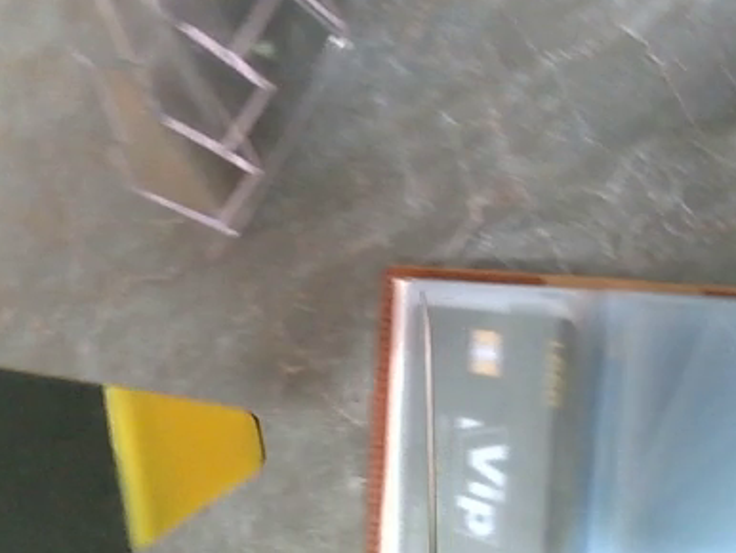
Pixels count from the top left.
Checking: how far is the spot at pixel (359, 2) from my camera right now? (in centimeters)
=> The spot at pixel (359, 2) has a depth from the camera of 24.3 cm.
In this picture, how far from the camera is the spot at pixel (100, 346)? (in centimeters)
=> Along the camera's viewing axis, the spot at pixel (100, 346) is 40.3 cm out.
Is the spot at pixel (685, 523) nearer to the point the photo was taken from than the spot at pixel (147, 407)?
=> Yes
